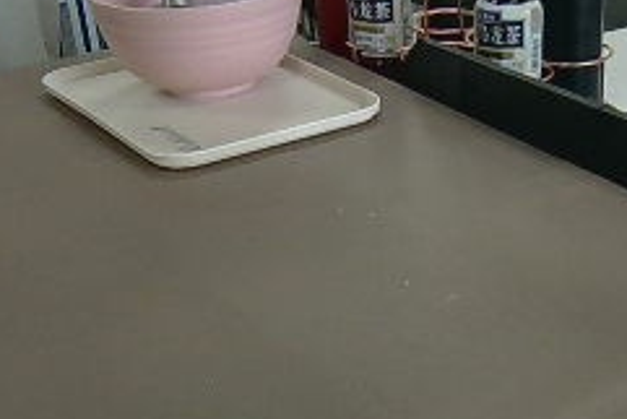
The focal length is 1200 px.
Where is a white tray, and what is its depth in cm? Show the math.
Position in the image: (300, 100)
Edge pixels: (82, 114), (376, 109)
Size in pixels = √((376 − 82)² + (114 − 109)²) = 294 px
True size ≈ 26.3 cm
Distance = focal length × true size / size in pixels = 1200 × 26.3 / 294 = 107.3 cm
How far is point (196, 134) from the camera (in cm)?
103.8
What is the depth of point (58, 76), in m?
1.191
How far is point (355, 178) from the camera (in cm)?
94.9
